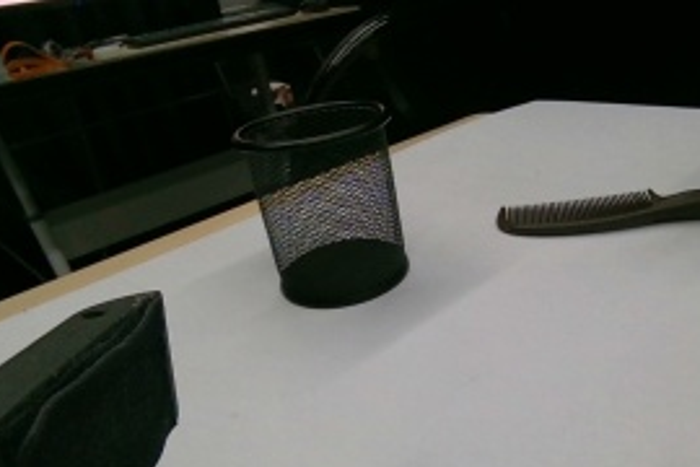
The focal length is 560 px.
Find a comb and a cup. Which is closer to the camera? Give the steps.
Comb: pixel (626, 211), depth ≈ 36.8 cm
Cup: pixel (312, 149), depth ≈ 28.6 cm
Comparison: 28.6 < 36.8
Closer to the camera: cup
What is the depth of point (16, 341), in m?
0.356
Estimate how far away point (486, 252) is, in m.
0.364
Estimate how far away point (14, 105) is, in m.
0.924
